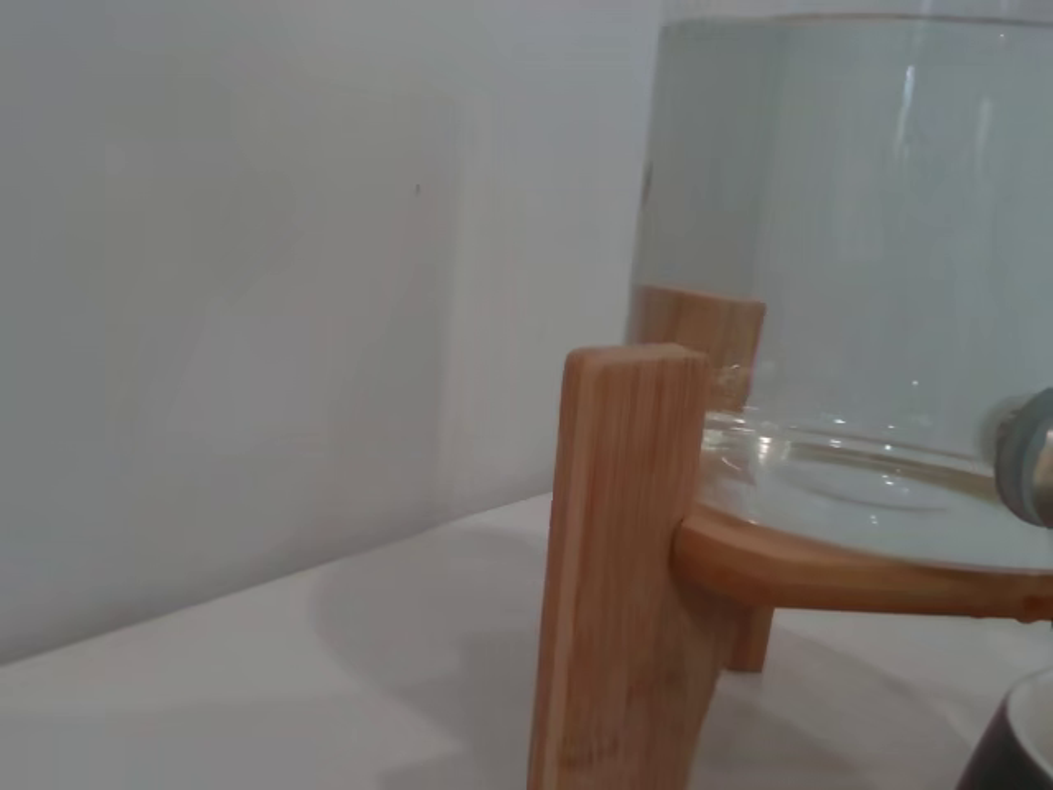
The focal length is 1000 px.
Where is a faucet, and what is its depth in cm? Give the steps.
Location: (1029, 460)
Edges: (1023, 404), (1023, 520)
Size in the image = 520 − 404 = 116 px
Physical size ≈ 2.5 cm
Distance = focal length × physical size ÷ size in the image = 1000 × 2.5 ÷ 116 = 21.6 cm
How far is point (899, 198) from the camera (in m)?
0.216
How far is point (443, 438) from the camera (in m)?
0.489
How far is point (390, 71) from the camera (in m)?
0.407
